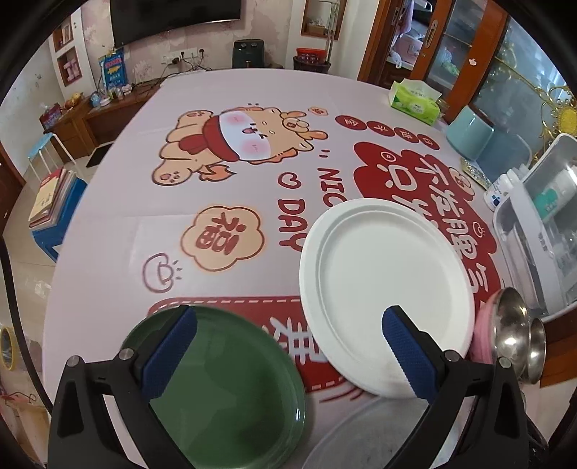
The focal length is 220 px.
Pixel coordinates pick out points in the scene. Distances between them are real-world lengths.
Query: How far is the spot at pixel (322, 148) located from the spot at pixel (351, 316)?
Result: They're about 0.252 m apart.
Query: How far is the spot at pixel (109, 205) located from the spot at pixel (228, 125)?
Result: They're about 0.231 m apart.
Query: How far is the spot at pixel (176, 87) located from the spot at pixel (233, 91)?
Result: They're about 0.181 m apart.
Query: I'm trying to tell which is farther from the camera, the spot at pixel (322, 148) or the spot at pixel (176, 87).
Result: It would be the spot at pixel (176, 87).
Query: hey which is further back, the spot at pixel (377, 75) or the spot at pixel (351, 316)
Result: That would be the spot at pixel (377, 75).
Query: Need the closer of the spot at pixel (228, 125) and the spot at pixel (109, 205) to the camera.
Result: The closer one is the spot at pixel (109, 205).
